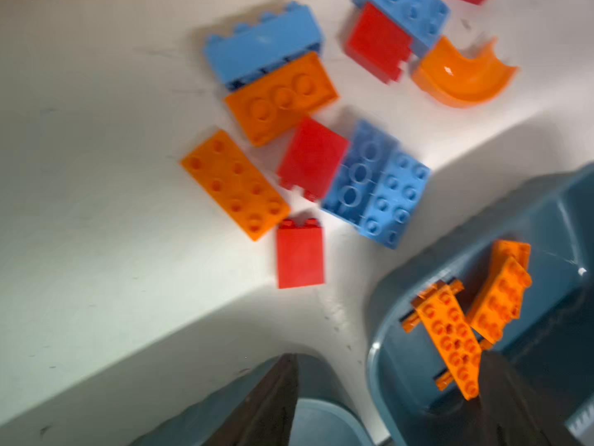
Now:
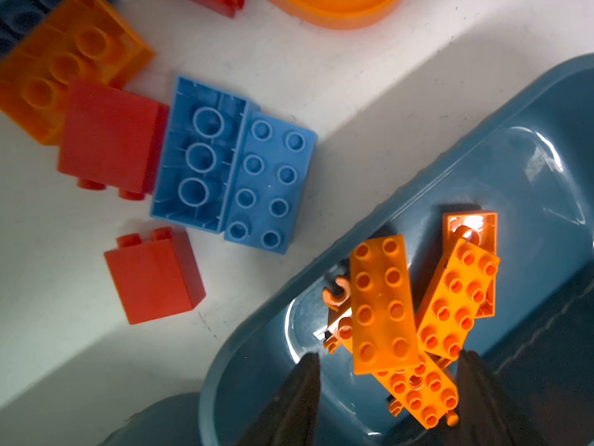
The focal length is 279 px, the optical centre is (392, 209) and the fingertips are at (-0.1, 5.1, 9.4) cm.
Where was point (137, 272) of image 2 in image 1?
[298, 248]
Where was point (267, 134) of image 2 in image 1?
[404, 165]
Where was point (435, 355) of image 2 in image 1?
[483, 337]
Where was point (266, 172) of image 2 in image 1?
[398, 190]
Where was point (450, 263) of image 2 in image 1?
[502, 271]
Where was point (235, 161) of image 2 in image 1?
[381, 179]
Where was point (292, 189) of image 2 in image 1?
[412, 204]
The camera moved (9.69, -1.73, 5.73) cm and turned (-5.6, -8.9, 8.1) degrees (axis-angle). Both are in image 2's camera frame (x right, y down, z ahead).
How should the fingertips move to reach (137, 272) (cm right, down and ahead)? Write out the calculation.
In image 1: (298, 248)
Lens distortion: small
Corrected for the turn = (298, 248) rotated by (5.6, 8.9, -8.1) degrees = (349, 229)
Shift in x = 349 - 137 = 212 px
Pixels from centre = 349 - 392 = -43 px
Depth = (focal length * move right - pixels from centre * move ahead) / shift = (279 * 9.69 - (-43) * 5.73) / 212 = (2703.51 - (-246.39)) / 212 = 2949.9 / 212 = 13.9 cm
Right of the camera ~ -12.7 cm
Down from the camera ~ 2.9 cm
From the fingertips = (right, down, depth) - fingertips = (-12.7, 2.9, 13.9) - (-0.1, 5.1, 9.4) = (-12.6, -2.2, 4.5) cm
Between the fingers? no
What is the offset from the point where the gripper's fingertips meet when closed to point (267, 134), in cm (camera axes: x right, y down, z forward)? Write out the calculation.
In image 1: (404, 165)
Lens distortion: small
Corrected for the turn = (404, 165) rotated by (5.6, 8.9, -8.1) degrees = (440, 131)
Shift in x = 440 - 267 = 173 px
Pixels from centre = 440 - 392 = 48 px
Depth = (focal length * move right - pixels from centre * move ahead) / shift = (279 * 9.69 - 48 * 5.73) / 173 = (2703.51 - 275.04) / 173 = 2428.47 / 173 = 14.0 cm
Right of the camera ~ -6.3 cm
Down from the camera ~ -3.5 cm
From the fingertips = (right, down, depth) - fingertips = (-6.3, -3.5, 14.0) - (-0.1, 5.1, 9.4) = (-6.2, -8.6, 4.6) cm
Between the fingers? no
